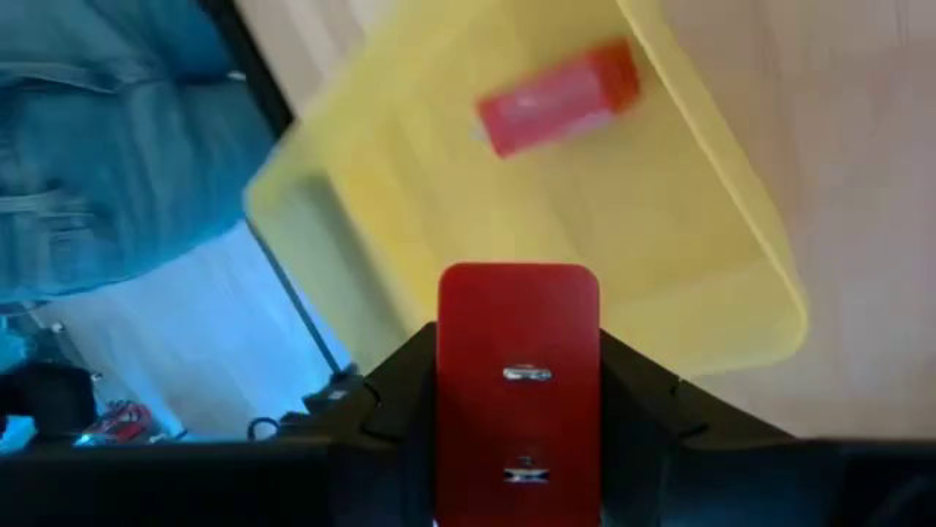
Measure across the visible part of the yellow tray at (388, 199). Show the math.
Physical span ≈ 27.4 cm
Edges: (252, 188), (762, 188)
Span in pixels = 762 - 252 = 510 px
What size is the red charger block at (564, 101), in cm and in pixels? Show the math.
Physical span ≈ 6.7 cm
Edges: (488, 136), (635, 70)
Span in pixels = sqrt((635 - 488)^2 + (136 - 70)^2) = 161 px
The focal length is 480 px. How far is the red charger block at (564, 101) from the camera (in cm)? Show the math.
Depth = focal length * physical span / span in pixels = 480 * 6.7 / 161 = 20.0 cm
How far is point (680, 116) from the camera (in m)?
0.207
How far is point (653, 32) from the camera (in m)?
0.194
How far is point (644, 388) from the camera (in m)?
0.071
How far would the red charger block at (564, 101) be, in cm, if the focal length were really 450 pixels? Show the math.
Depth = focal length * physical span / span in pixels = 450 * 6.7 / 161 = 18.7 cm
